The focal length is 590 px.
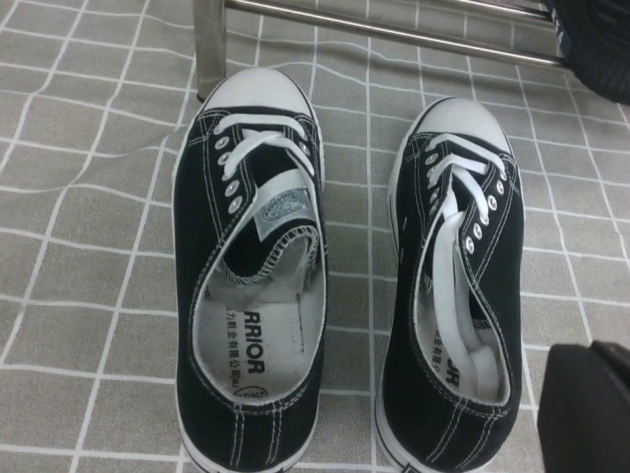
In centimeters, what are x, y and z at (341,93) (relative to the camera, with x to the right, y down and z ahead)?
(2.2, -11.6, 48.1)

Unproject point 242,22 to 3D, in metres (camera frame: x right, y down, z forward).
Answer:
(-0.062, -0.184, 0.519)

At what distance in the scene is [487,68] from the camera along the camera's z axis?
537 millimetres

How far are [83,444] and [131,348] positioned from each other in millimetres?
52

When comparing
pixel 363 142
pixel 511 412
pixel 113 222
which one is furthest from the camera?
pixel 363 142

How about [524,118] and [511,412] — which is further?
[524,118]

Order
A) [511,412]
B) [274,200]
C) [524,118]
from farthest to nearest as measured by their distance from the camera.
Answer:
[524,118] → [274,200] → [511,412]

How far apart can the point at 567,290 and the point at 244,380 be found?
227 millimetres

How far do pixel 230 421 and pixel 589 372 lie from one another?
16.6cm

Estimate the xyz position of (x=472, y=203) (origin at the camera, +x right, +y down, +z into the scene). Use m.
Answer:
(0.090, -0.019, 0.333)

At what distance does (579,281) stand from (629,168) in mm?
143

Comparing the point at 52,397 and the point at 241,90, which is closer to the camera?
the point at 52,397

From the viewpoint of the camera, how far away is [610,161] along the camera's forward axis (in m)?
0.480

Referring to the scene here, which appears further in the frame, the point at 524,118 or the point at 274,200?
the point at 524,118

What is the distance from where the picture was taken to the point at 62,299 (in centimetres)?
33.6

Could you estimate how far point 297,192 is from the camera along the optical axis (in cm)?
29.8

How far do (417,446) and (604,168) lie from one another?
31.6cm

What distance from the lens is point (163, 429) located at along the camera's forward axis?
0.987ft

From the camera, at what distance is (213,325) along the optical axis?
312 millimetres

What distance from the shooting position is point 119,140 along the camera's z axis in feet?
1.370

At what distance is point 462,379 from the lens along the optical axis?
284 mm

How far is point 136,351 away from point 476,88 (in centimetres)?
36.1

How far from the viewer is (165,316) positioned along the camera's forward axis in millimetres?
338
